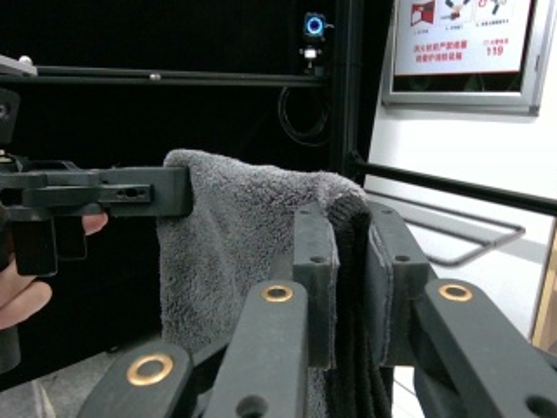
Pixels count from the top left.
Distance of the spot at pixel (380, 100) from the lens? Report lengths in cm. 160.5
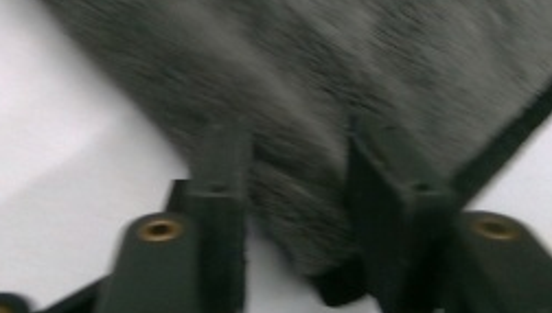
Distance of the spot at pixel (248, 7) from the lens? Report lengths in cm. 15.4
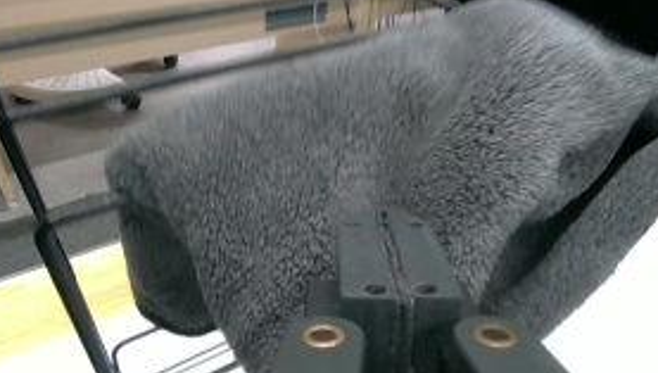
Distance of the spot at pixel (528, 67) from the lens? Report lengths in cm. 13.1
